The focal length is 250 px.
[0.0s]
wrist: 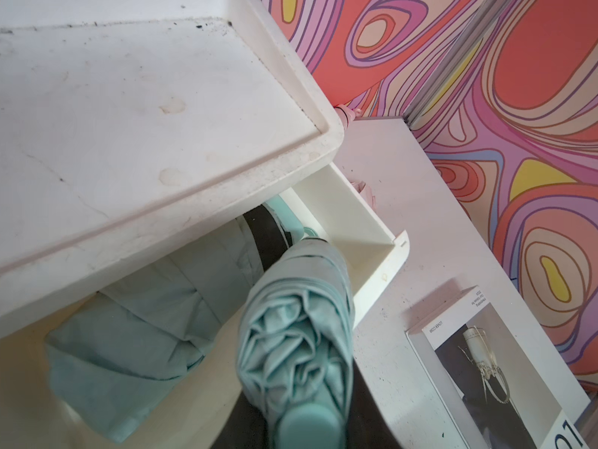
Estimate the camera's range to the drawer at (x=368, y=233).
Roughly 0.234 m from the viewpoint.
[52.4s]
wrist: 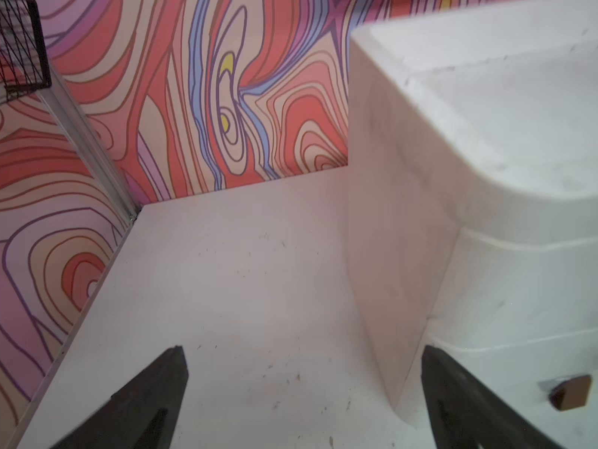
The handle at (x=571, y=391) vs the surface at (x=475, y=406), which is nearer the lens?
The surface at (x=475, y=406), by the look of it.
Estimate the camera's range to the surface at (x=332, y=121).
It's roughly 0.570 m from the lens.
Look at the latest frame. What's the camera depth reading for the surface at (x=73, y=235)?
The camera is 0.458 m from the surface at (x=73, y=235).
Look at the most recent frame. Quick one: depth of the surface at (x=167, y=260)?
It's about 0.444 m away.
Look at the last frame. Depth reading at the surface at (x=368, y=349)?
Roughly 0.294 m.
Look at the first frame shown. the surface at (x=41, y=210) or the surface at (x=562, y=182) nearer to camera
That would be the surface at (x=41, y=210).
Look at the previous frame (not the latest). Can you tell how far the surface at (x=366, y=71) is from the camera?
The surface at (x=366, y=71) sits about 0.582 m away.
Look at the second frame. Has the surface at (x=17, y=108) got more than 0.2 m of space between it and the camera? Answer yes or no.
yes
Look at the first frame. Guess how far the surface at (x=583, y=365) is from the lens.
Its depth is about 0.518 m.
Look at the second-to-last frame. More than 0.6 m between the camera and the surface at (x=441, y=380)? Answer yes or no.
no
